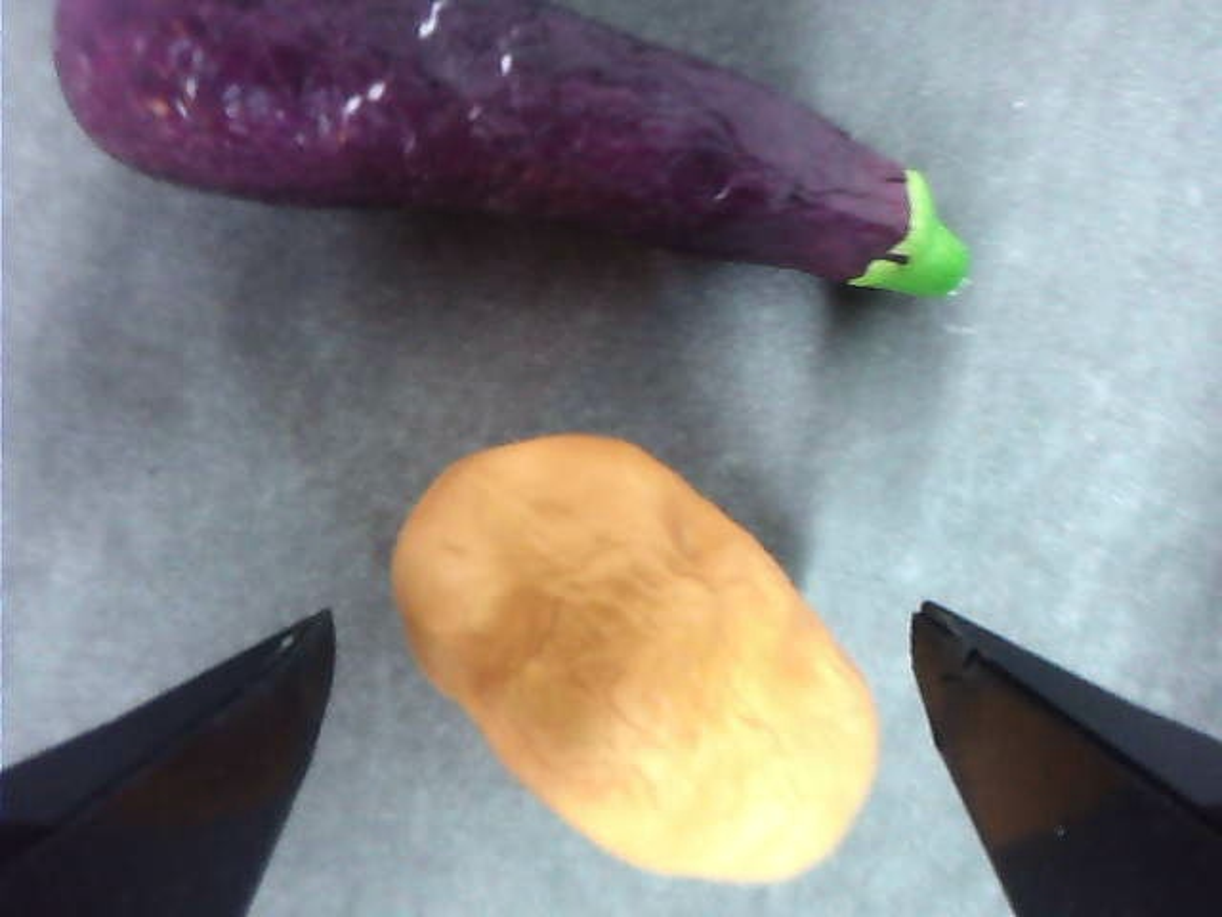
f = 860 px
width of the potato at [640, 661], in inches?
2.1 inches
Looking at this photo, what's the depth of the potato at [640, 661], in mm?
131 millimetres
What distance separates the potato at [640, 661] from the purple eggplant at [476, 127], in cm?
8.7 centimetres
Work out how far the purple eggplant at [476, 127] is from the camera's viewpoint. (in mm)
136 millimetres
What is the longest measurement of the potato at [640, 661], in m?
0.091 metres
